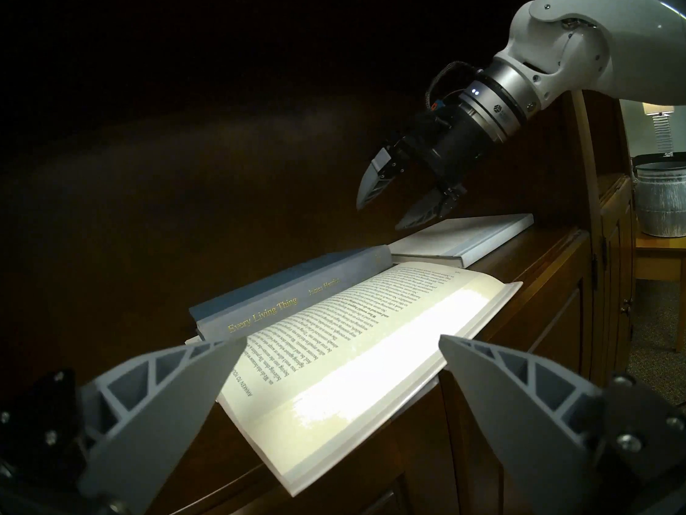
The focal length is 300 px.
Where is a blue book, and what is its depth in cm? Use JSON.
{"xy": [242, 311], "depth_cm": 28.5}
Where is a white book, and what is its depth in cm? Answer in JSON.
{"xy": [321, 377], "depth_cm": 18.1}
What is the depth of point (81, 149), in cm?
32.0
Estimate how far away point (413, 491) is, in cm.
22.3
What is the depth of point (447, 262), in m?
0.431
